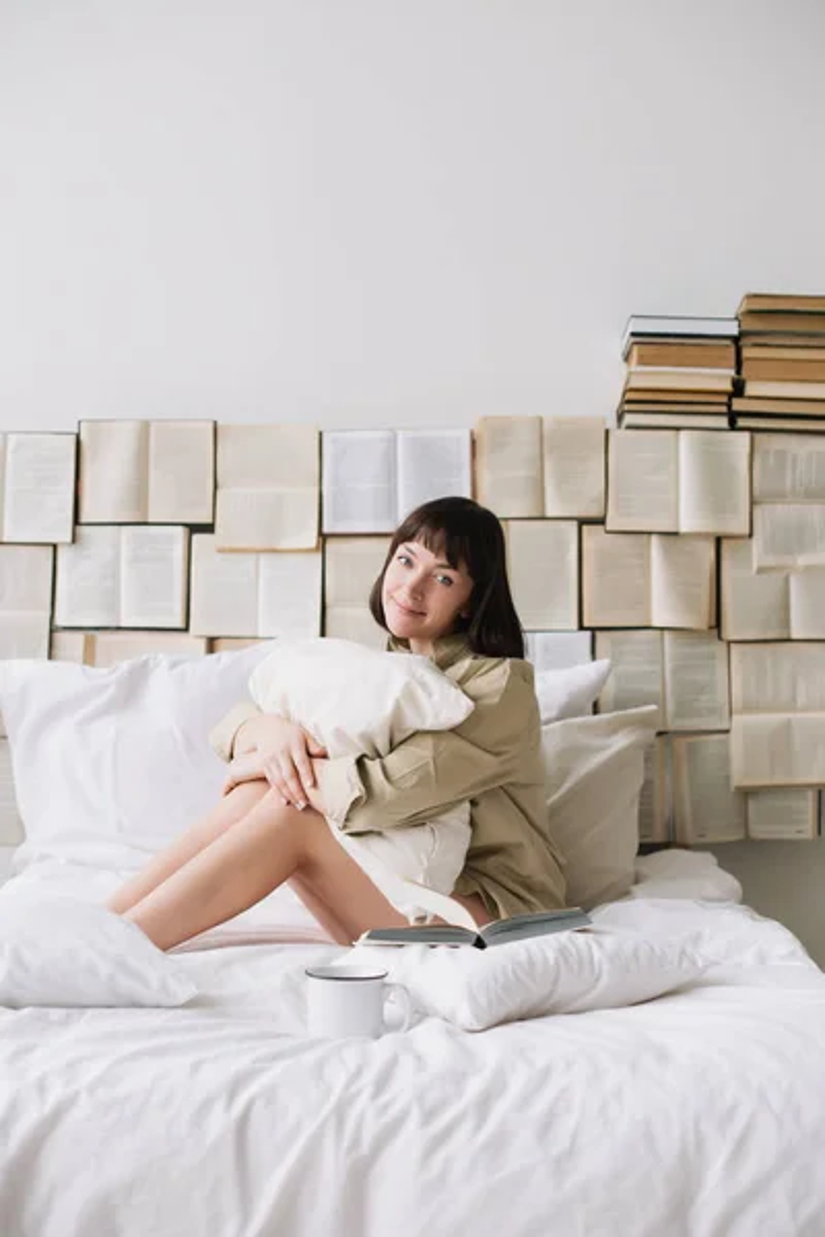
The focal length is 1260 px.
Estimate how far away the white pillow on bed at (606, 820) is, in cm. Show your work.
Edge pixels: (598, 714), (614, 901)
Physical span ≈ 31.7 cm
Apparent span = √((614 - 598)² + (901 - 714)²) = 188 px
Distance = focal length × physical span / apparent span = 1260 × 31.7 / 188 = 212.5 cm
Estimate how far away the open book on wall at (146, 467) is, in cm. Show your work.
Edge pixels: (78, 473), (215, 473)
Physical span ≈ 26.5 cm
Apparent span = 215 - 78 = 137 px
Distance = focal length × physical span / apparent span = 1260 × 26.5 / 137 = 243.7 cm
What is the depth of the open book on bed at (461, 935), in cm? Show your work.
Edge pixels: (363, 944), (590, 920)
Physical span ≈ 25.6 cm
Apparent span = √((590 - 363)² + (944 - 920)²) = 228 px
Distance = focal length × physical span / apparent span = 1260 × 25.6 / 228 = 141.5 cm
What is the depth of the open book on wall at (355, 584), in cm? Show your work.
Edge pixels: (359, 537), (359, 643)
Physical span ≈ 20.6 cm
Apparent span = 643 - 537 = 106 px
Distance = focal length × physical span / apparent span = 1260 × 20.6 / 106 = 244.9 cm
